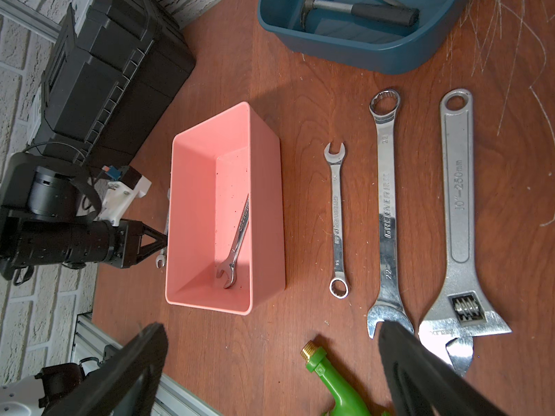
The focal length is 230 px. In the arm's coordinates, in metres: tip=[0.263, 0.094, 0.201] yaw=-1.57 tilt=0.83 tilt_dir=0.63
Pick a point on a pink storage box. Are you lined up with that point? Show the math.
Pink storage box: pixel (266, 201)
Going straight down, the gripper lands at: (375, 284)
Offset right in the image ≈ -0.112 m
Offset up in the image ≈ 0.089 m
Image right, in the arm's axes = (cos(yaw), sin(yaw)) = (cos(-1.57), sin(-1.57)) = (0.001, -1.000)
Image up, in the arm's axes = (-sin(yaw), cos(yaw)) = (1.000, 0.001)
Move = offset right × image right + offset up × image up = -0.112 × (0.001, -1.000) + 0.089 × (1.000, 0.001) = (0.089, 0.112) m
Target = tip + move = (0.263, 0.094) + (0.089, 0.112) = (0.352, 0.206) m
Distance to move = √(0.089² + 0.112²) = 0.143 m
Lined up (within 0.02 m)? 0.143 ≥ 0.02, so no
